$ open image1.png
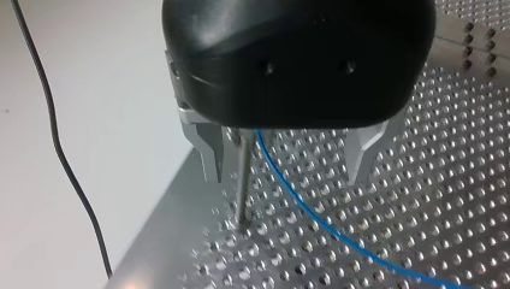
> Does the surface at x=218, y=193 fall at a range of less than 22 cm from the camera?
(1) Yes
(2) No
(2)
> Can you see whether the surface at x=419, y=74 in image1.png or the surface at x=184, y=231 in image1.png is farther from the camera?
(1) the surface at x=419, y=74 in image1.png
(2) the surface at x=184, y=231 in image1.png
(1)
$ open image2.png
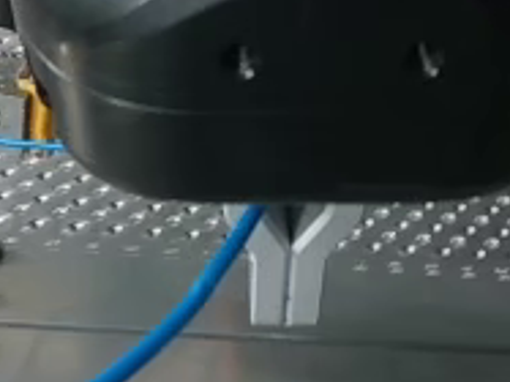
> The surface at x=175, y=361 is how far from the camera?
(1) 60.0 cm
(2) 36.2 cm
(2)
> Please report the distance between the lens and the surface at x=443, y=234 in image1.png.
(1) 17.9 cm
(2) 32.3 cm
(2)
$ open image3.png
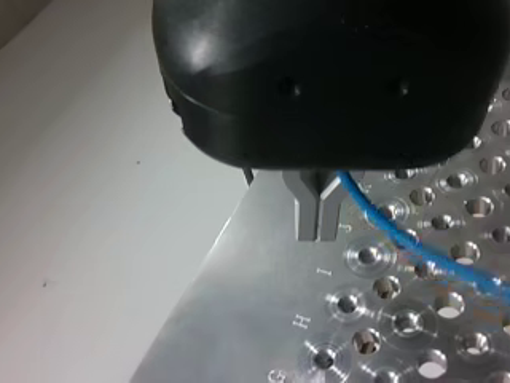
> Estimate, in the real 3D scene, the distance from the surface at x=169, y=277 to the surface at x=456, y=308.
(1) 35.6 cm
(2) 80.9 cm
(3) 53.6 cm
(2)
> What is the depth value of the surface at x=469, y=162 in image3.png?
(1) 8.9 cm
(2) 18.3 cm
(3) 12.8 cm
(2)
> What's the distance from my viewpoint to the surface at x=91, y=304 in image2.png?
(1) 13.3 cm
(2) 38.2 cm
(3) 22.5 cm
(2)
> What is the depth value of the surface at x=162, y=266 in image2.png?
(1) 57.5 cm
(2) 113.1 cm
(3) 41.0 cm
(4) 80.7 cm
(3)
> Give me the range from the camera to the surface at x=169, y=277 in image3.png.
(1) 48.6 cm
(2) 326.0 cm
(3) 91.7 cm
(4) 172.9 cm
(3)
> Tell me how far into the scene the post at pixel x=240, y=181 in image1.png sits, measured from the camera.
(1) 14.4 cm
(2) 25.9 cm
(2)
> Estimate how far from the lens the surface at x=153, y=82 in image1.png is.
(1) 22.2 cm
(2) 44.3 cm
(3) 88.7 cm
(2)
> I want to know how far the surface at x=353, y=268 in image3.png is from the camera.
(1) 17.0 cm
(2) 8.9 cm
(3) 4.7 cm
(1)
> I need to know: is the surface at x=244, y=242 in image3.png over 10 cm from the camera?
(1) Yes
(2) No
(1)
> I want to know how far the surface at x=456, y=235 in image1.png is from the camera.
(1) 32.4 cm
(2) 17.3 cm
(1)
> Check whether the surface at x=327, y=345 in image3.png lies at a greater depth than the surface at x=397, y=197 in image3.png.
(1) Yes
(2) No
(2)
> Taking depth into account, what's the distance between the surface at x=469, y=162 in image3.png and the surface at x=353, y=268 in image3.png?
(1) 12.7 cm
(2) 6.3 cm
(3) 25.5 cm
(2)
